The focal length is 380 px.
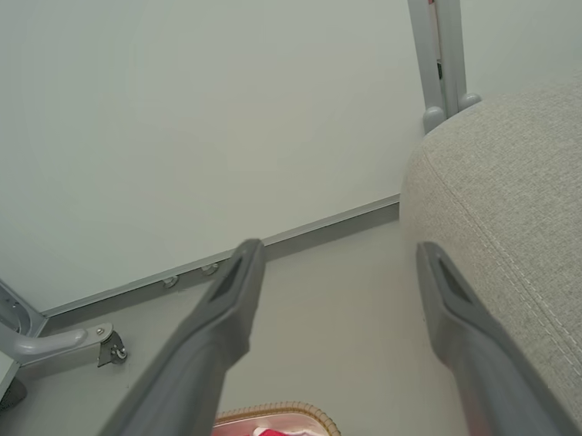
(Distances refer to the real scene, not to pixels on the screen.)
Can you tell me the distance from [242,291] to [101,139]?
0.717m

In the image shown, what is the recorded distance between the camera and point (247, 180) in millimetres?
760

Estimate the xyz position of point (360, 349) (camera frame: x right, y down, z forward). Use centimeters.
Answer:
(12.1, 22.9, 62.7)

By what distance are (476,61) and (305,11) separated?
30.6 centimetres

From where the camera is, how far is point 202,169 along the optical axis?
746mm

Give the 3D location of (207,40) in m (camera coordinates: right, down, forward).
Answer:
(-0.130, -0.281, 0.630)

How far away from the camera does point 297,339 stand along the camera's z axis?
69.5cm

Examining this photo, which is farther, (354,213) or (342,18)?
(354,213)

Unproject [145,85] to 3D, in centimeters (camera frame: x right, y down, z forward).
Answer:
(-24.1, -21.9, 66.6)

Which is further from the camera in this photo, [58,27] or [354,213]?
[354,213]

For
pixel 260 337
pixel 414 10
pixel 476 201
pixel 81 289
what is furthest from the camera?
pixel 81 289

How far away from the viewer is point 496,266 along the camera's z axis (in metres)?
0.254

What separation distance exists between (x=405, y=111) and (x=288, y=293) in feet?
1.428

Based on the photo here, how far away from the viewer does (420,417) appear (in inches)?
19.63

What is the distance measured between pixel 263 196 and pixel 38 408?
0.668 metres

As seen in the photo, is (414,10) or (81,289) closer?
(414,10)

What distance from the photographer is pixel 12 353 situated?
0.803 metres

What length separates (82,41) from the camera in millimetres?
627

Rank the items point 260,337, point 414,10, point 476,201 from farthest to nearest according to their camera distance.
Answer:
point 260,337 → point 414,10 → point 476,201

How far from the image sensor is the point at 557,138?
0.942 ft

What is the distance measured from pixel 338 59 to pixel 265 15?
134mm

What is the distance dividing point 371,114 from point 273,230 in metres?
0.316

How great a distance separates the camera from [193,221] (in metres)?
0.809
